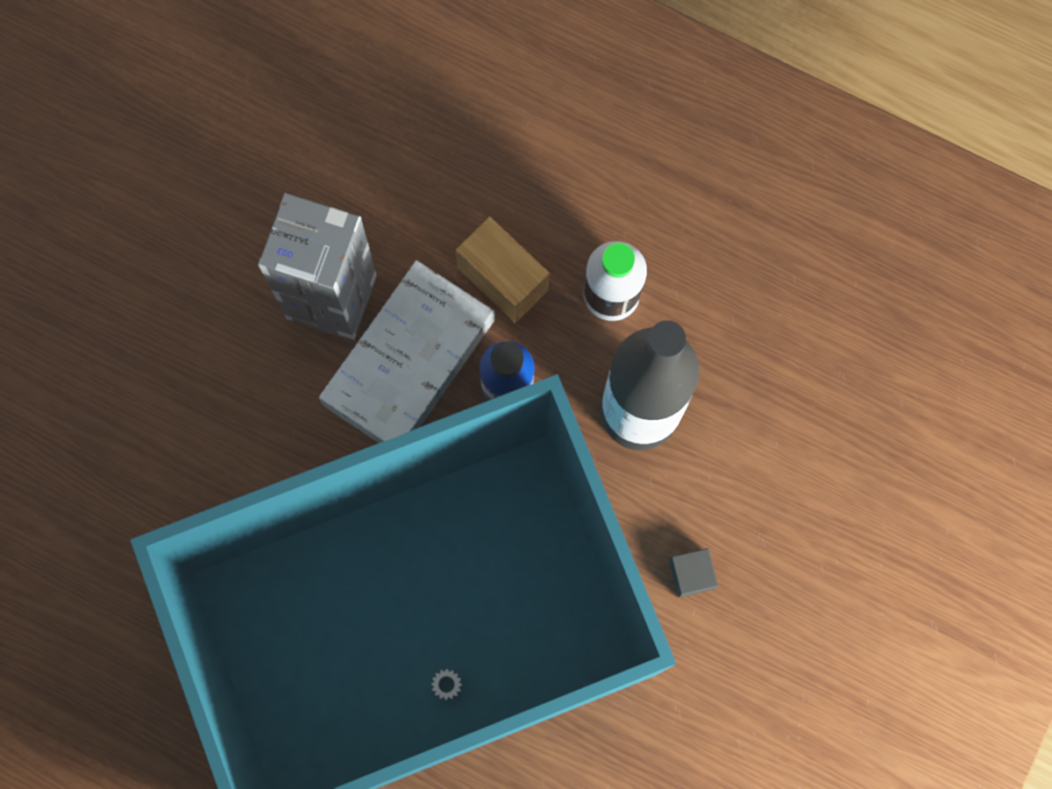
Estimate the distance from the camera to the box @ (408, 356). around 5.4 feet
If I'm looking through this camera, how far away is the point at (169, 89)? around 5.7 feet
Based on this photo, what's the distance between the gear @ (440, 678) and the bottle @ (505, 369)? around 1.0 feet
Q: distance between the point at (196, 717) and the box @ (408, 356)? around 1.4 feet
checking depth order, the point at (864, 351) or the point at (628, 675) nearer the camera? the point at (628, 675)
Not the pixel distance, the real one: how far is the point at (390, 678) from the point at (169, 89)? around 2.1 feet
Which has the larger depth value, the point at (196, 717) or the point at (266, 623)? the point at (266, 623)
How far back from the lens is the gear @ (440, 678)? around 5.2 feet
